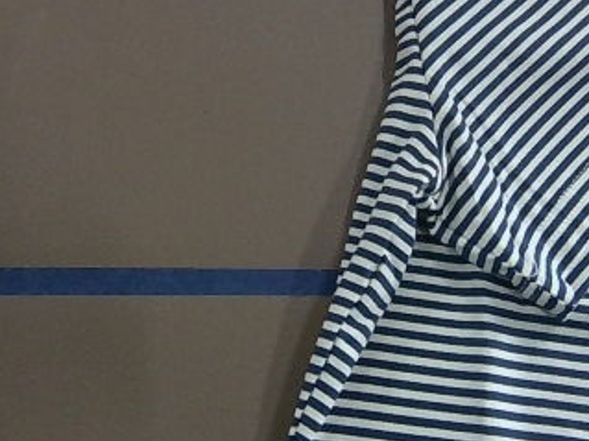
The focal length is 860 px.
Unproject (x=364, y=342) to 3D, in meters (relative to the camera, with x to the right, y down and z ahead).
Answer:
(0.025, 0.044, 0.307)

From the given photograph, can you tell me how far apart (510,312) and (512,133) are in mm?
72

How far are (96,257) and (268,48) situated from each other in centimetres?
10.6

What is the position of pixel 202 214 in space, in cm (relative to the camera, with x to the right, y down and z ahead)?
(-3.4, -0.2, 31.8)

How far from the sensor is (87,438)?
0.29m

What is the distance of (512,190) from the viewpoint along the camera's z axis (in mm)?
334

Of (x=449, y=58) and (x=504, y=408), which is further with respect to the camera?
(x=449, y=58)

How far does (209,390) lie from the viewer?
0.30 meters

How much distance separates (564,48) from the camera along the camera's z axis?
0.35 meters

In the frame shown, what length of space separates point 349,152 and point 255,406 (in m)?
0.10

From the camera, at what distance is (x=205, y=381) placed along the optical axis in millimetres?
302

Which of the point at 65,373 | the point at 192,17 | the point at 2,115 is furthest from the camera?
the point at 192,17

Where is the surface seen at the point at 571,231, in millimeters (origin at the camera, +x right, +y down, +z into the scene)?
(107, 4, 330)

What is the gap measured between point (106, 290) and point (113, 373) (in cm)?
3.0

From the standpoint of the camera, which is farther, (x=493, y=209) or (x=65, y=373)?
(x=493, y=209)

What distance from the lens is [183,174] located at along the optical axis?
0.32 m

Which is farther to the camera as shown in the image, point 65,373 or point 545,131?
point 545,131

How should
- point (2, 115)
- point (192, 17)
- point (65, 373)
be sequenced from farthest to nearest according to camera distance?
point (192, 17) > point (2, 115) > point (65, 373)

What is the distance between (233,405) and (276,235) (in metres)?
0.06

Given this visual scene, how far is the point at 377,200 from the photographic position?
0.31 meters

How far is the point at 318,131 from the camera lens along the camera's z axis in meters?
0.34

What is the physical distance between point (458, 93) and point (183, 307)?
133mm

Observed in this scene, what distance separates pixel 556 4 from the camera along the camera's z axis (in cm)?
36.0
